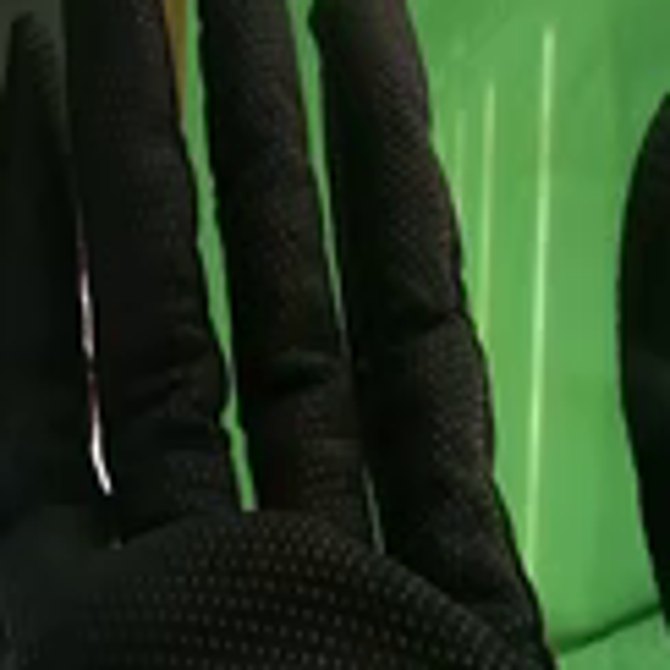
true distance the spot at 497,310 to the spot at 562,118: 25 cm
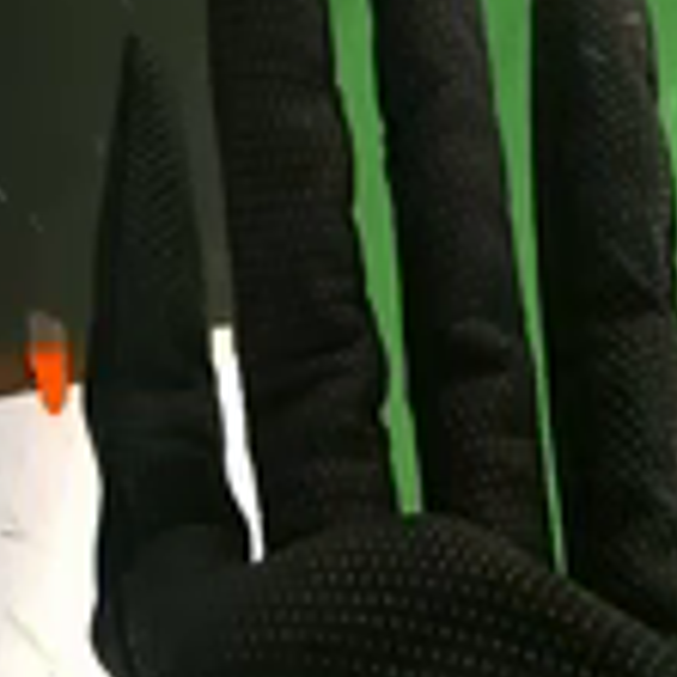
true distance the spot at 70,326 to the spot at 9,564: 5 cm
